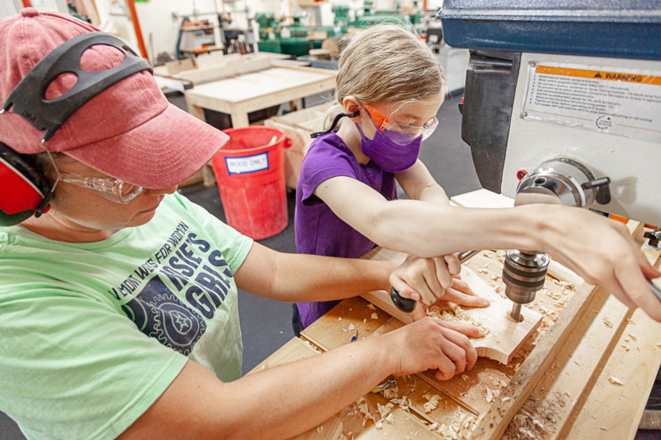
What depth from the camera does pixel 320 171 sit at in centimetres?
105

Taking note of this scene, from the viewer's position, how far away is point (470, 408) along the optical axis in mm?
821

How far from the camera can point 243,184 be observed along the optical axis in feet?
8.80

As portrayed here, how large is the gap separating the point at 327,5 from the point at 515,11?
27.3 ft

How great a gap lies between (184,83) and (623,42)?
3.39 m

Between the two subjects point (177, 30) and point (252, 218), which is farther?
point (177, 30)

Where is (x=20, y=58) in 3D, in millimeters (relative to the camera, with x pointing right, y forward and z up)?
(-456, 565, 238)

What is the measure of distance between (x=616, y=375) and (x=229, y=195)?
242 cm

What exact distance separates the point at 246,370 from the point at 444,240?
1.64 meters

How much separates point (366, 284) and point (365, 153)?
1.31ft

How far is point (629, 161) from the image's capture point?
1.90 feet

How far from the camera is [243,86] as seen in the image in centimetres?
332

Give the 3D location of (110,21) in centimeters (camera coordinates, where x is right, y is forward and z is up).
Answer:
(-341, 594, 308)

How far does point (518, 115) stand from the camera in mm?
665

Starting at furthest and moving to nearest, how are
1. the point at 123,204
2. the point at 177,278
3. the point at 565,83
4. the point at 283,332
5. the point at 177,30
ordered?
the point at 177,30 > the point at 283,332 > the point at 177,278 > the point at 123,204 > the point at 565,83

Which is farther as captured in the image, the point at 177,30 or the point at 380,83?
the point at 177,30

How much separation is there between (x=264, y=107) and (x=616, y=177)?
275cm

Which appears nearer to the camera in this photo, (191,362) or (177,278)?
(191,362)

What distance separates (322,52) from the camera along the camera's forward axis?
526 cm

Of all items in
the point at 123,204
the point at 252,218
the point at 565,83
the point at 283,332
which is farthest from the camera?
the point at 252,218

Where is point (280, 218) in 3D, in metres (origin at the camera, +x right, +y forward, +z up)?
(-0.40, 3.05, 0.01)

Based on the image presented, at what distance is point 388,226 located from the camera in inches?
33.3

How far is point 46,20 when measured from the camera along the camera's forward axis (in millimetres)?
614
